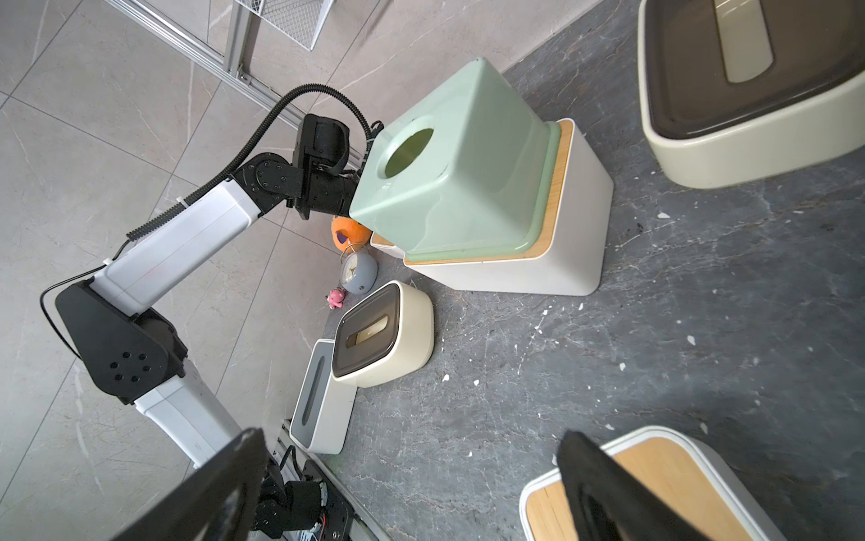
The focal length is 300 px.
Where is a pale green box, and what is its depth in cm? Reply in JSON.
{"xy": [452, 194], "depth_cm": 22.4}
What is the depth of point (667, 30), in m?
0.253
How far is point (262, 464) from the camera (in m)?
0.090
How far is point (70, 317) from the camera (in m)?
0.333
